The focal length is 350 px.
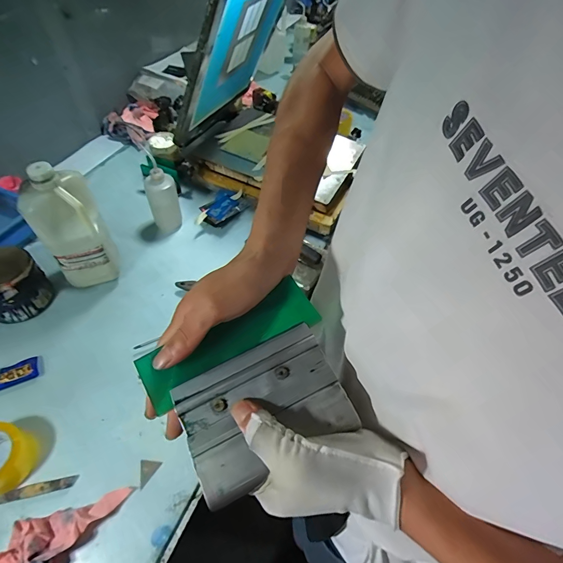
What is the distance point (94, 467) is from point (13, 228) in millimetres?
602

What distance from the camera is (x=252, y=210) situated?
3.320 ft

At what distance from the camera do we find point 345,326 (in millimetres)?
299

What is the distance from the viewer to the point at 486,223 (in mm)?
169

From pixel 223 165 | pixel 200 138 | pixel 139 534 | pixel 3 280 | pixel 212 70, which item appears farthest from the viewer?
pixel 200 138

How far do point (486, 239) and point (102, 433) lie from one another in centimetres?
71.5

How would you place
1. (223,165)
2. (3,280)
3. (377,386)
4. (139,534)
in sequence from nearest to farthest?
(377,386) < (139,534) < (3,280) < (223,165)

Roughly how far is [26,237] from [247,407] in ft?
2.982

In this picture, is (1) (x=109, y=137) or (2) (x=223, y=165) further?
(1) (x=109, y=137)

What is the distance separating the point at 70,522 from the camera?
536 millimetres

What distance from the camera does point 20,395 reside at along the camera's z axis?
2.231 feet

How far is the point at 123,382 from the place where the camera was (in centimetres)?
70.5

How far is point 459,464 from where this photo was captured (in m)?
0.217

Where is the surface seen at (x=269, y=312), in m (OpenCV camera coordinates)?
(-0.011, 0.028, 0.307)

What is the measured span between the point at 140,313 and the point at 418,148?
2.391ft

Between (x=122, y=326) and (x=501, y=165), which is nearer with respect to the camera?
(x=501, y=165)

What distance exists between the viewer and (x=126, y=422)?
66.2 centimetres

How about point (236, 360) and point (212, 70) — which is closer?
point (236, 360)

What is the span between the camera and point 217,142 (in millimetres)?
1075

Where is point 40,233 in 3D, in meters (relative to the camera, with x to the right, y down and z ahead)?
(-0.467, -0.093, 0.668)

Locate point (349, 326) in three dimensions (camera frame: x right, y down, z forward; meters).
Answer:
(0.057, 0.038, 0.293)

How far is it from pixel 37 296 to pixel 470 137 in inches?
35.05

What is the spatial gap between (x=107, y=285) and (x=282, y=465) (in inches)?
29.28
